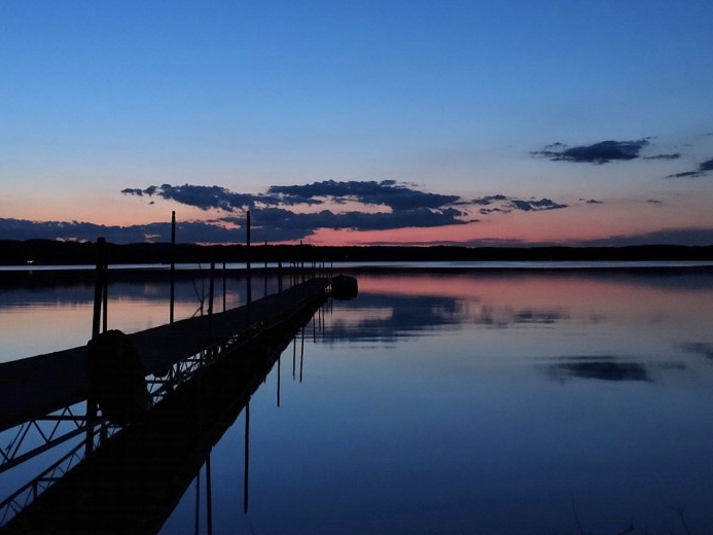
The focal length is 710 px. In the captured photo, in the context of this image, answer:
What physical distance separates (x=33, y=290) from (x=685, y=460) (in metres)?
61.1

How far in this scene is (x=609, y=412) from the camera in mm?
15246

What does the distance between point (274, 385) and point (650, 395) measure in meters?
9.84

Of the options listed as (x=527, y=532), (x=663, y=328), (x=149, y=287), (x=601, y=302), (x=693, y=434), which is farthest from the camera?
(x=149, y=287)

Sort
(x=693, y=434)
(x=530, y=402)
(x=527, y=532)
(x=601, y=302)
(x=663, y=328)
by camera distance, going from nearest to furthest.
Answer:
(x=527, y=532)
(x=693, y=434)
(x=530, y=402)
(x=663, y=328)
(x=601, y=302)

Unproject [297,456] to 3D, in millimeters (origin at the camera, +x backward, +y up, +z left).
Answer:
(-12640, -3372, 1045)

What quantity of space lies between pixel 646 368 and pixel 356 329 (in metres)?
15.7

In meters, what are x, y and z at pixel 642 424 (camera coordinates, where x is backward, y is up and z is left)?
(-14.18, -3.18, -5.80)

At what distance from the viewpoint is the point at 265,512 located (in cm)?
993

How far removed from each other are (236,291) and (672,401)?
54428 mm

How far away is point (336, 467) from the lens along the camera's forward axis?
11785 mm

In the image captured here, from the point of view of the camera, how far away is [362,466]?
1177cm

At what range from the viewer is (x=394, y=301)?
167 feet

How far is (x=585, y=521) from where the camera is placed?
9.36 m

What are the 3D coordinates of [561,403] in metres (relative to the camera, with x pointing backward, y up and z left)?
(-16.18, -3.15, -4.73)

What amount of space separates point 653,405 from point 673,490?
5.88 m

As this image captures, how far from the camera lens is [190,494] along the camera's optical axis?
1011cm

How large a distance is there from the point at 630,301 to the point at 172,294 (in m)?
33.7

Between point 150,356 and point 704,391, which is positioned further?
point 704,391

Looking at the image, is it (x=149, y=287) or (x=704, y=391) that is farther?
(x=149, y=287)

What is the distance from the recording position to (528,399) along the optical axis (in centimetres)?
1676

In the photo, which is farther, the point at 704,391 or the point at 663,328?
the point at 663,328

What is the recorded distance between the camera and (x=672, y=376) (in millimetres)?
19530
